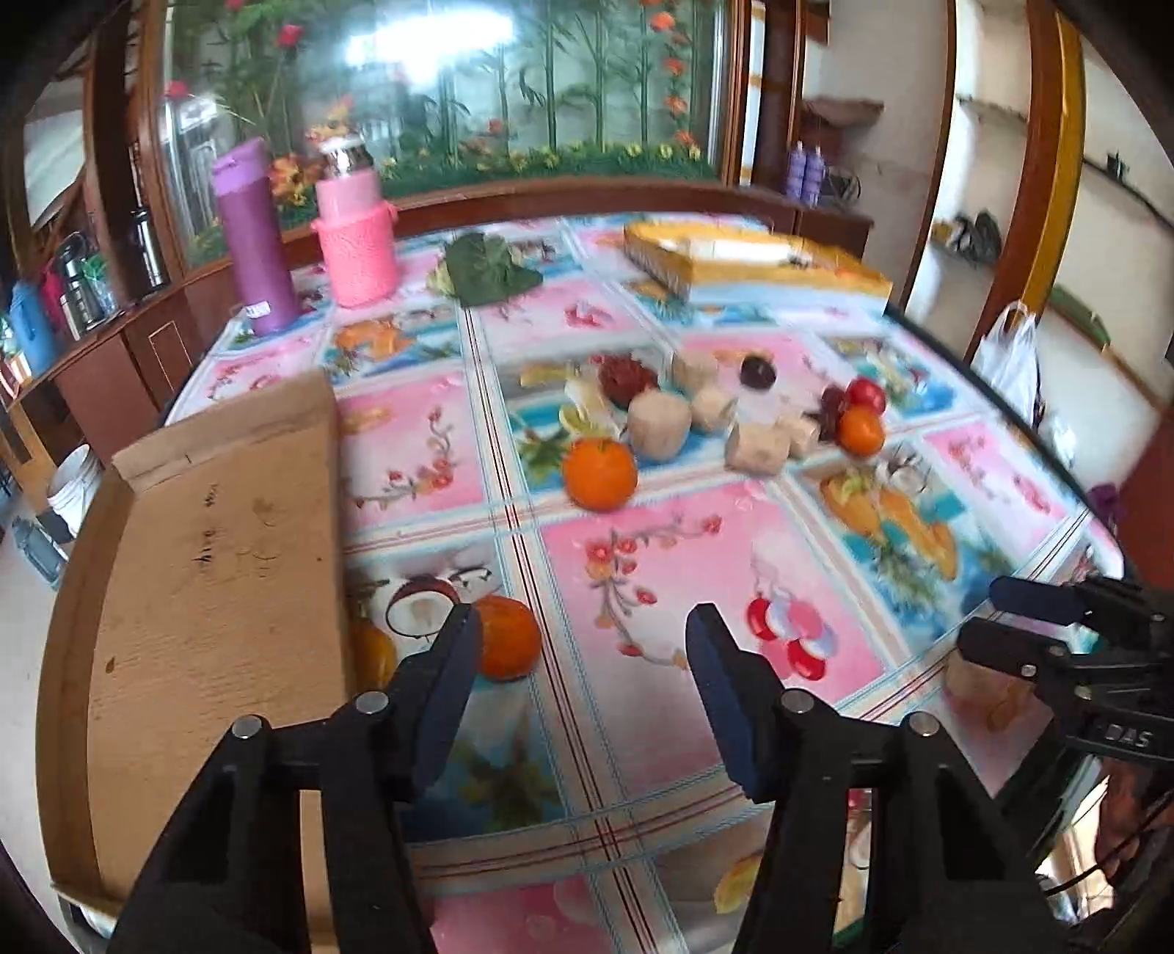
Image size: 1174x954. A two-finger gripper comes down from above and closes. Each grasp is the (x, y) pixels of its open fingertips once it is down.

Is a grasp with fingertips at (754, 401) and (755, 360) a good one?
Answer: Yes

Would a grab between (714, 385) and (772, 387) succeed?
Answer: No

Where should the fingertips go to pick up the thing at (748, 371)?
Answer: [[727, 377], [783, 381]]

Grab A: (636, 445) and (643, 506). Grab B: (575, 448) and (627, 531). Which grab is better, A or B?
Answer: B

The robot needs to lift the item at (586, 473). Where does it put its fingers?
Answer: [[544, 469], [658, 481]]

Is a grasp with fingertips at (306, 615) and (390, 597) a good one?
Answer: Yes

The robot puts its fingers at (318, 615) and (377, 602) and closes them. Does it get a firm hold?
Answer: Yes

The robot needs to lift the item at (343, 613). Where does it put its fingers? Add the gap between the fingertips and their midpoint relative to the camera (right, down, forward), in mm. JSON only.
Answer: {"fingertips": [[322, 613], [373, 600]], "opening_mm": 25, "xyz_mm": [-102, 48, 170]}

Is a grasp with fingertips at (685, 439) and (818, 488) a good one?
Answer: No

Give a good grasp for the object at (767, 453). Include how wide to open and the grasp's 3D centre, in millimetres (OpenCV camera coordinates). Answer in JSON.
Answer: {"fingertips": [[721, 467], [791, 464]], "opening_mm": 45, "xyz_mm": [95, -16, 235]}

